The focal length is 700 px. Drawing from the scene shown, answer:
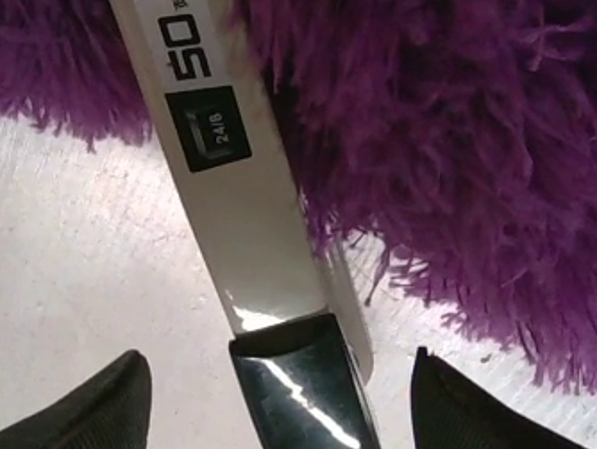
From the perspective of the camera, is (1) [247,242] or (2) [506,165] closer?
(2) [506,165]

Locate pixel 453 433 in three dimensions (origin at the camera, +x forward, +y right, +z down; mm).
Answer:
(109, 24, 33)

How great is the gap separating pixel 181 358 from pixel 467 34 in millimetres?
146

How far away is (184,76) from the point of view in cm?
13.6

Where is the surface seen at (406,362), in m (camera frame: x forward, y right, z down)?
(0.230, 0.036, 0.046)

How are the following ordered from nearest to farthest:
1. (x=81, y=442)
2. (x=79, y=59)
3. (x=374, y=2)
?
1. (x=81, y=442)
2. (x=374, y=2)
3. (x=79, y=59)

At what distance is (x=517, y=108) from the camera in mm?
118

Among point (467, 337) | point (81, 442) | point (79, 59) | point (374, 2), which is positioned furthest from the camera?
point (467, 337)

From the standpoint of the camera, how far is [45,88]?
150 mm

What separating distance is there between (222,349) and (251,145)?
100 millimetres

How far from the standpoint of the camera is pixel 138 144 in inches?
7.51

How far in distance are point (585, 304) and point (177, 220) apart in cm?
11.2

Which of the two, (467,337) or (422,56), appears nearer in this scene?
(422,56)

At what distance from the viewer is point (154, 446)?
23.9 cm

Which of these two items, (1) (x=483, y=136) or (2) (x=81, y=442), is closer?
(2) (x=81, y=442)

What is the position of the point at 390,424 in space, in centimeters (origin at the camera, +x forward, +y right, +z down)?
(24.1, 3.2, 7.0)

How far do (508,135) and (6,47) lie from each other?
97 millimetres

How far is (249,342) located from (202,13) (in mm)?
69

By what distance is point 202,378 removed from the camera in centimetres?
22.7

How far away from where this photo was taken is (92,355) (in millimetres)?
220

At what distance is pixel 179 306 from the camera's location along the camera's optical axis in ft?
0.704

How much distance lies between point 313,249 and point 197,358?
0.291 ft

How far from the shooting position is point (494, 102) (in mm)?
120
